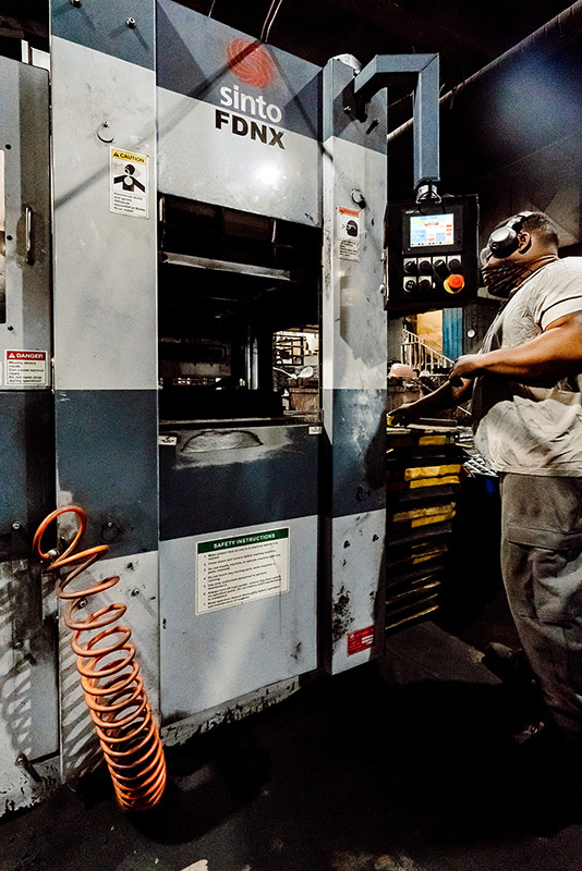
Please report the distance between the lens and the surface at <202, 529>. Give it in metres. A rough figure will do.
1.5 meters

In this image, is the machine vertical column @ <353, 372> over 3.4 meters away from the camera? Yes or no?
no

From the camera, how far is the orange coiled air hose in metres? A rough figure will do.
1.4 meters

